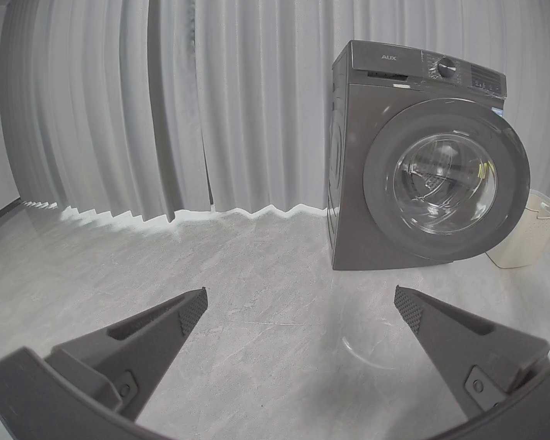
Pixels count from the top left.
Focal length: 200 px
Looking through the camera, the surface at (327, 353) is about 57 cm away.
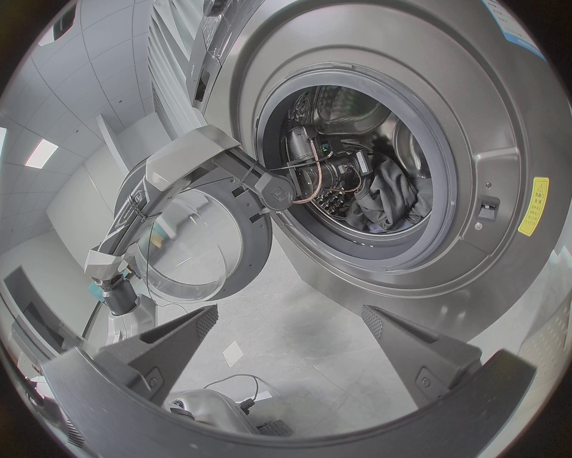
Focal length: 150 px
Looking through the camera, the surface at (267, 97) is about 16 cm away.
